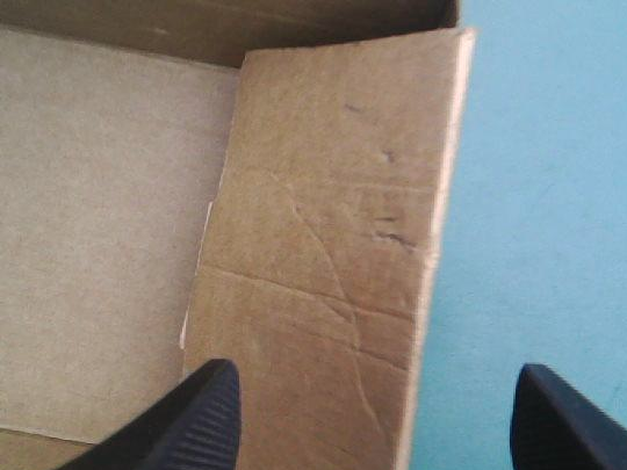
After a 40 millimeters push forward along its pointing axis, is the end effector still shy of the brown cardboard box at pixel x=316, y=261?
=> yes
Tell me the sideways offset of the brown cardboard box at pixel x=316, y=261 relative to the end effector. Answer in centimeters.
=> 1.8 centimeters to the left
